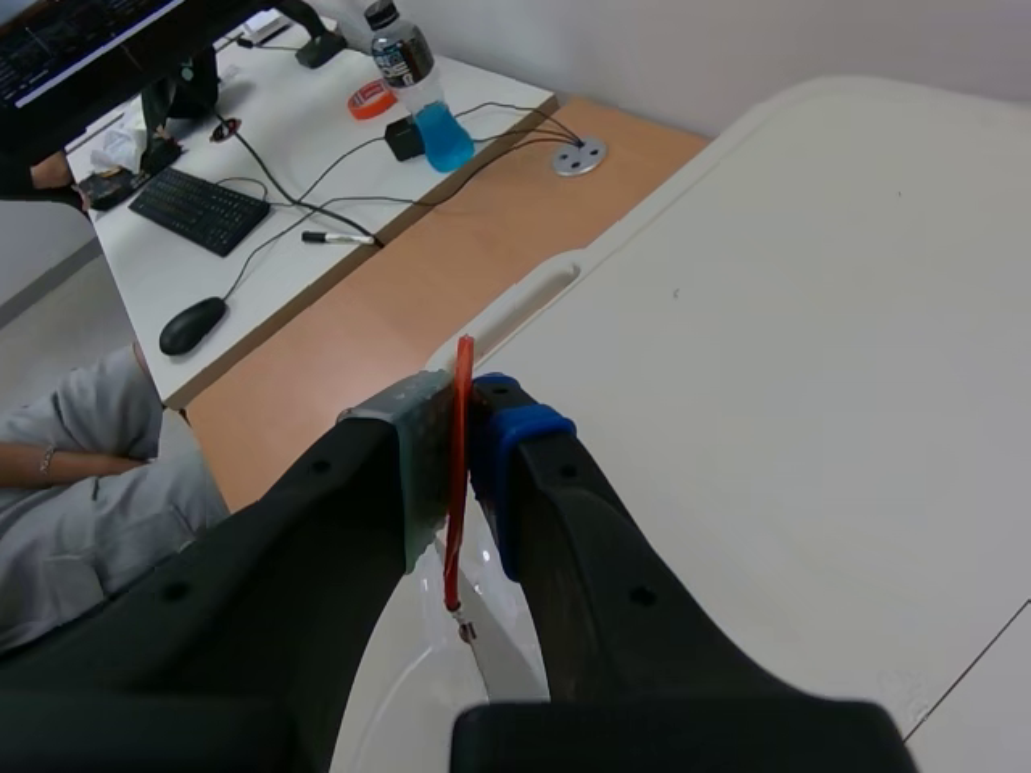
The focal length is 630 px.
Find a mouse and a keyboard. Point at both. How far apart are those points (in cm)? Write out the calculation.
Mouse: pixel (194, 326), depth ~ 85.0 cm
Keyboard: pixel (200, 210), depth ~ 105.2 cm
Offset in the image plane ~ 23.5 cm
Depth offset = 105.2 - 85.0 = 20.2 cm
Straight-line distance = sqrt(offset in the image plane**2 + depth offset**2) = sqrt(23.5**2 + 20.2**2) = 31.0 cm
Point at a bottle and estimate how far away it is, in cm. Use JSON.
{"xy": [421, 95], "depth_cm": 82.1}
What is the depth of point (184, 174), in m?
1.158
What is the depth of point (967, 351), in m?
0.272
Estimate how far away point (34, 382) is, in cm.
232.5
